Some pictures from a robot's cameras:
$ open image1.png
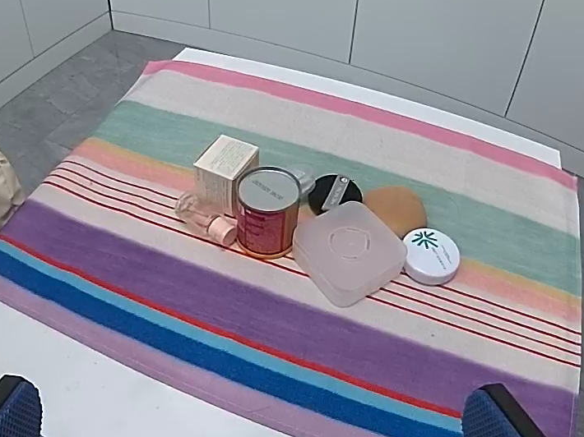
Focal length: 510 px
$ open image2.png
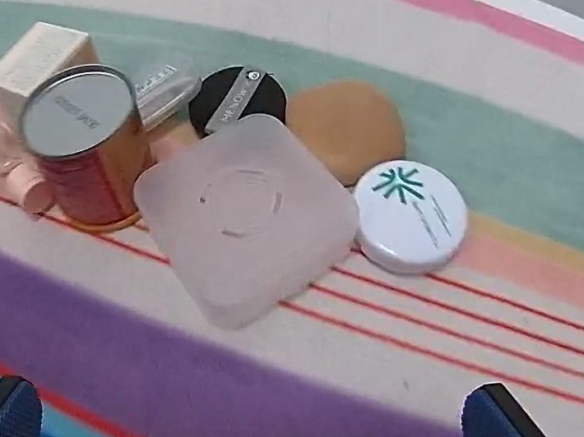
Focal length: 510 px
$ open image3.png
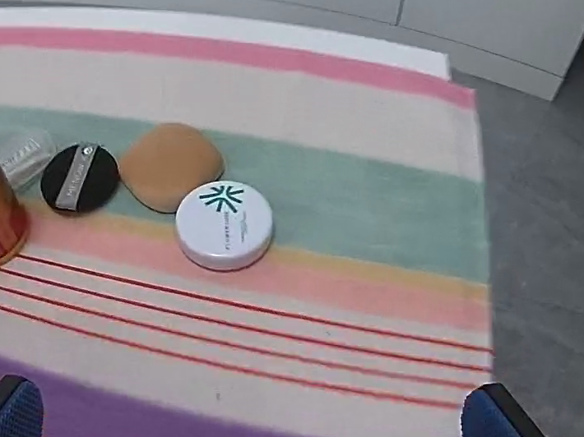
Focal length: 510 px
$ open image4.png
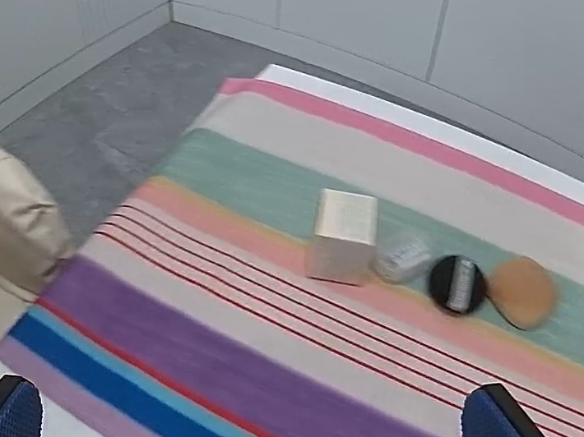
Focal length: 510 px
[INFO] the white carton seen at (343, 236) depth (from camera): 36.3 cm
